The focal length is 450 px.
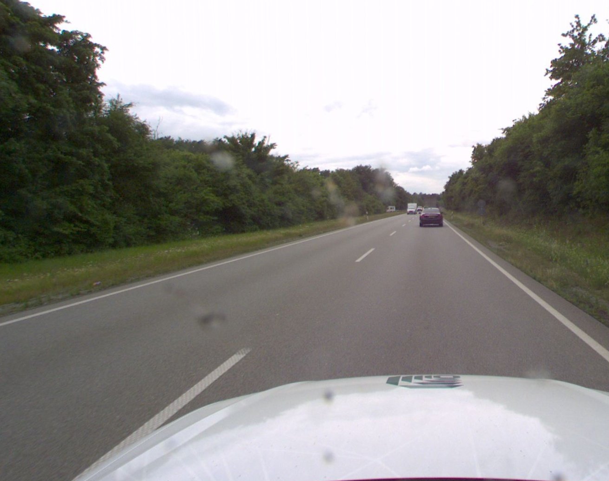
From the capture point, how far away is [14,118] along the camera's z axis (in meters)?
22.3

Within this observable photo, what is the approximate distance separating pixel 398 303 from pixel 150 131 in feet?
97.2

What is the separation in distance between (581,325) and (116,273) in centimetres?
1111

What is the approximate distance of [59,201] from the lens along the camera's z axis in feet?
76.4

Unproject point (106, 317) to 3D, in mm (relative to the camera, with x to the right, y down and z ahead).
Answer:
(-2688, 1048, 7542)

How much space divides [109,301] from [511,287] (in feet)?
23.1

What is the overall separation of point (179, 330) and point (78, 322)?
68.8 inches

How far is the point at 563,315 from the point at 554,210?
21.9 meters

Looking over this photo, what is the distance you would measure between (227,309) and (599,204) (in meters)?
17.4

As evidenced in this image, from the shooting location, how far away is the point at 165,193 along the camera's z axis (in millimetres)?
33740

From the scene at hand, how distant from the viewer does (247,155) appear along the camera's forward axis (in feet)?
186

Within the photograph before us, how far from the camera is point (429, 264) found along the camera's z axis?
37.9ft

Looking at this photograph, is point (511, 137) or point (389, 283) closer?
point (389, 283)

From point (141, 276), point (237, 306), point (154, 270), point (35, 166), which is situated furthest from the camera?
point (35, 166)

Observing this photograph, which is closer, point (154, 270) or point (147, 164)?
point (154, 270)

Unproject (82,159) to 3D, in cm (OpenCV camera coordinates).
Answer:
(-1030, -401, 2519)

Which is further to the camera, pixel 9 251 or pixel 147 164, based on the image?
pixel 147 164

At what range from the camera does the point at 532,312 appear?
5.80 metres

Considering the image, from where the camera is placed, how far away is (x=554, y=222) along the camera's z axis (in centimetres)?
2298

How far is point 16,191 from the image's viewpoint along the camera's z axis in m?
23.4

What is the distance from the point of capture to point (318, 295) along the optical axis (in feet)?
26.8

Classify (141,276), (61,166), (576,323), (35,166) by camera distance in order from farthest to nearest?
1. (61,166)
2. (35,166)
3. (141,276)
4. (576,323)

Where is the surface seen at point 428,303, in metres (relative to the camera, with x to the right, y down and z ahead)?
(1.97, 0.98, 6.94)
